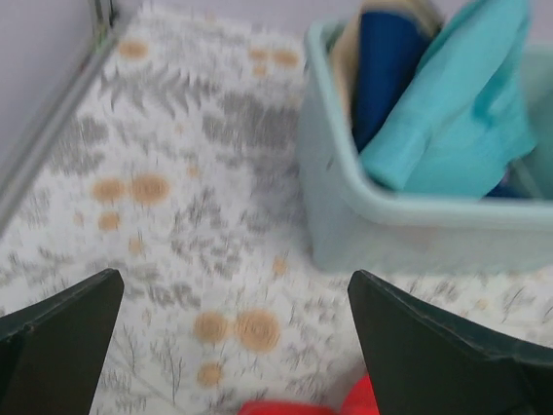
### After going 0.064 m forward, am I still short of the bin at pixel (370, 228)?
yes

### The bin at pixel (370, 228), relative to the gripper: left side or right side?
right

